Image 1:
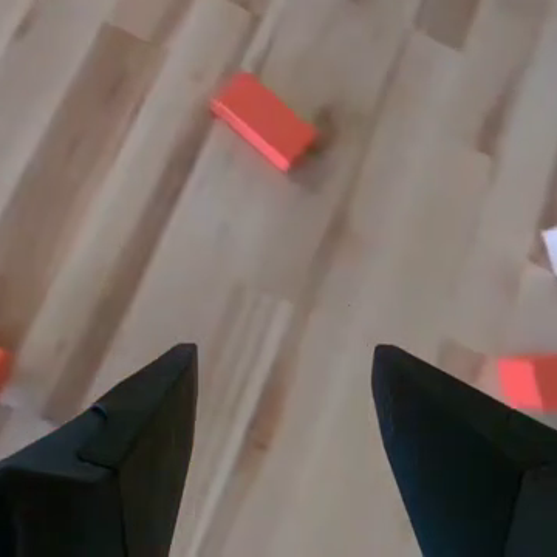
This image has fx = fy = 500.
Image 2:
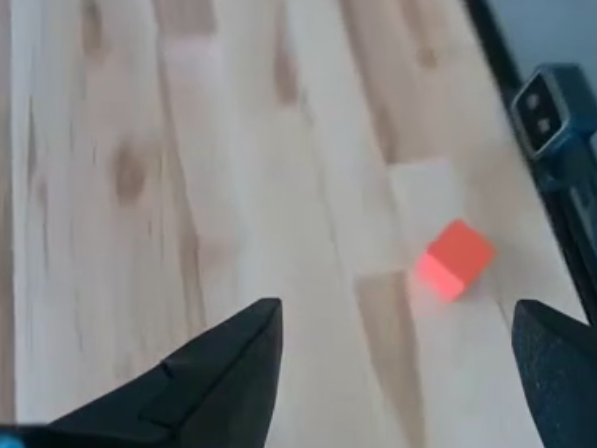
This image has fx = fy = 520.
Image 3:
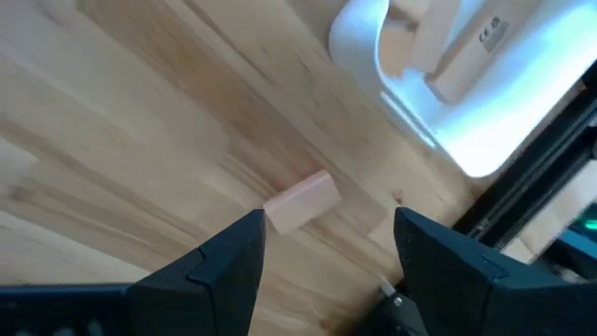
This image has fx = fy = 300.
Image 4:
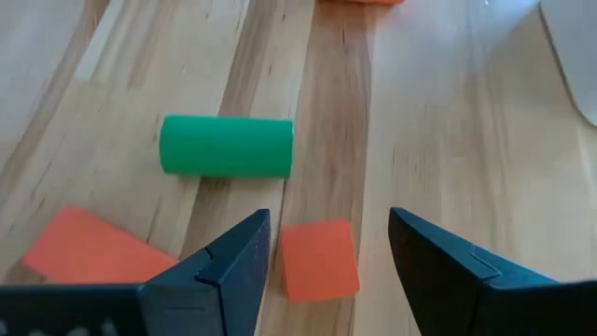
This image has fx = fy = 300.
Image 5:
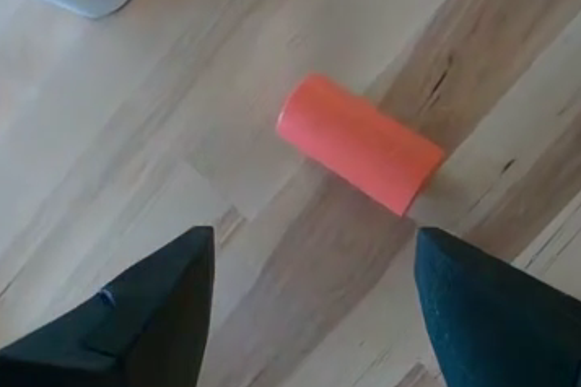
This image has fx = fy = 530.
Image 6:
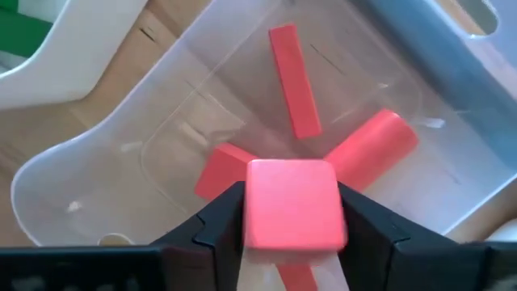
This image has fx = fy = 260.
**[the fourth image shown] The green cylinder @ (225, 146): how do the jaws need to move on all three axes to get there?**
4.7 centimetres left, 1.5 centimetres up and 4.2 centimetres forward

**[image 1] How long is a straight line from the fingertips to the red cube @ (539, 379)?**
roughly 23.3 centimetres

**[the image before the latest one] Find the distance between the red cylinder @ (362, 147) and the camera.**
roughly 19.8 centimetres

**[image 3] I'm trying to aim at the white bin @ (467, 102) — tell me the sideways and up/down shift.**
12.7 centimetres right and 1.9 centimetres up

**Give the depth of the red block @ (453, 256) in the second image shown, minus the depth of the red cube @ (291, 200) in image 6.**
19.9 centimetres

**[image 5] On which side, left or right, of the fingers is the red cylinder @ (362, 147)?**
right

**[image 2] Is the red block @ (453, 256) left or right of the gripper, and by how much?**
4.0 centimetres right

